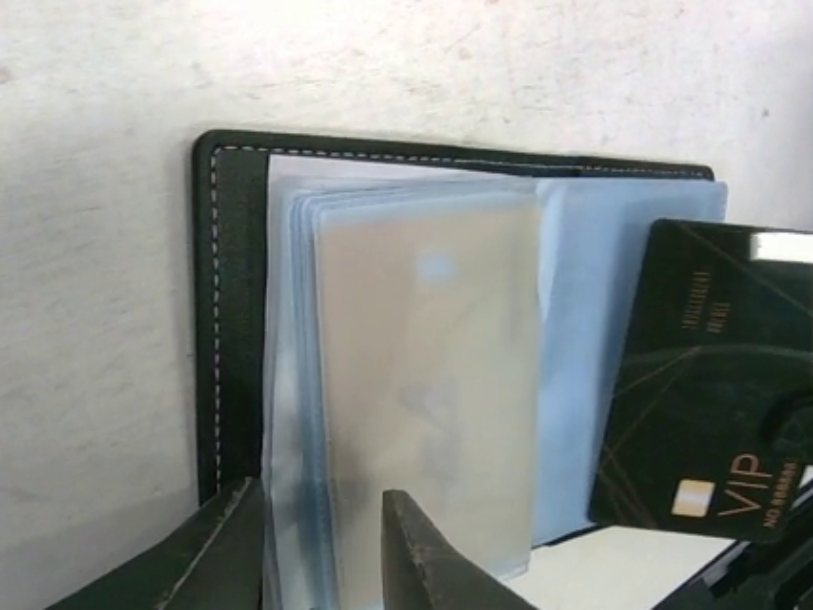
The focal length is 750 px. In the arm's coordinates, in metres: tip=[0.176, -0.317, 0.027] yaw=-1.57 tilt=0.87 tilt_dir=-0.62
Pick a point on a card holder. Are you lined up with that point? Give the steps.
Card holder: at (229, 174)
Spot straight below the gripper: (298, 493)
Gap right in the image ≈ -0.013 m
Gap up in the image ≈ 0.063 m
Image right, in the arm's axes = (cos(yaw), sin(yaw)) = (cos(-1.57), sin(-1.57)) = (0.001, -1.000)
Image up, in the arm's axes = (-sin(yaw), cos(yaw)) = (1.000, 0.001)
Move = gap right × image right + gap up × image up = -0.013 × (0.001, -1.000) + 0.063 × (1.000, 0.001) = (0.063, 0.013) m
New position = tip + move = (0.176, -0.317) + (0.063, 0.013) = (0.239, -0.304) m
Distance to move = √(0.063² + 0.013²) = 0.064 m
Lined up (within 0.02 m)? 0.064 ≥ 0.02, so no
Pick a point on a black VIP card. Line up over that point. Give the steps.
Black VIP card: at (747, 317)
Spot straight below the gripper: (298, 493)
Gap right in the image ≈ 0.112 m
Gap up in the image ≈ 0.034 m
Image right, in the arm's axes = (cos(yaw), sin(yaw)) = (cos(-1.57), sin(-1.57)) = (0.001, -1.000)
Image up, in the arm's axes = (-sin(yaw), cos(yaw)) = (1.000, 0.001)
Move = gap right × image right + gap up × image up = 0.112 × (0.001, -1.000) + 0.034 × (1.000, 0.001) = (0.034, -0.112) m
New position = tip + move = (0.176, -0.317) + (0.034, -0.112) = (0.210, -0.429) m
Distance to move = √(0.034² + (-0.112)²) = 0.117 m
Already lined up (within 0.02 m)? 0.117 ≥ 0.02, so no
